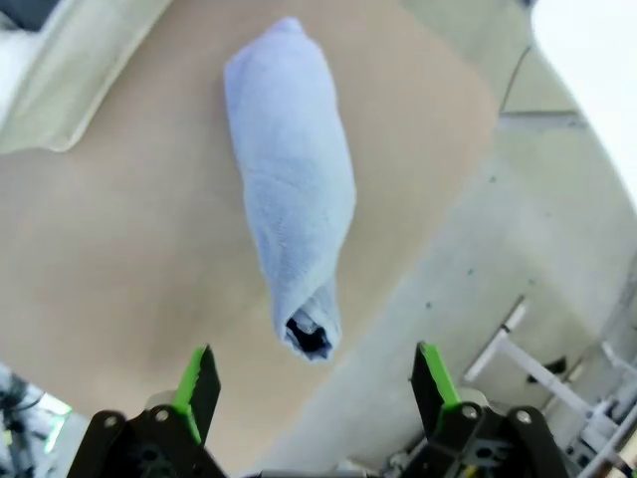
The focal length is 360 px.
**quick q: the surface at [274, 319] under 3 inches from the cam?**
no

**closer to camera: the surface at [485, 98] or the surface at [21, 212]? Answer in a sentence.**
Looking at the surface at [485, 98] and the surface at [21, 212], what sits nearer the lens is the surface at [21, 212].

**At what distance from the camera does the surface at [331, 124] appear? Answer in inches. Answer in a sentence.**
The surface at [331, 124] lies at roughly 9.7 inches from the camera.

